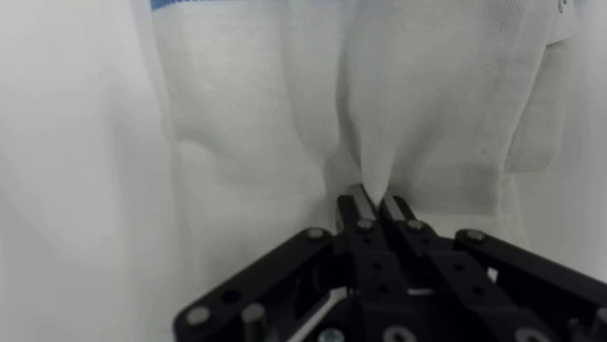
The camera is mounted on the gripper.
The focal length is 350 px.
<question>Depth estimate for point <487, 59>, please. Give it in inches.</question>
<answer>6.0</answer>
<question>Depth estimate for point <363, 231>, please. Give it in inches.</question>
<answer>5.0</answer>
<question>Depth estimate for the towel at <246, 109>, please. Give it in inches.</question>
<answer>6.4</answer>
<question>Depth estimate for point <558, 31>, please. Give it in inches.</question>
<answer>6.1</answer>
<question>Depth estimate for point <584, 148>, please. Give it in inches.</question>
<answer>6.8</answer>
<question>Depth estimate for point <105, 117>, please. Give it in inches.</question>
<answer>7.0</answer>
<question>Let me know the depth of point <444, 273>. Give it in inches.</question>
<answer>3.8</answer>
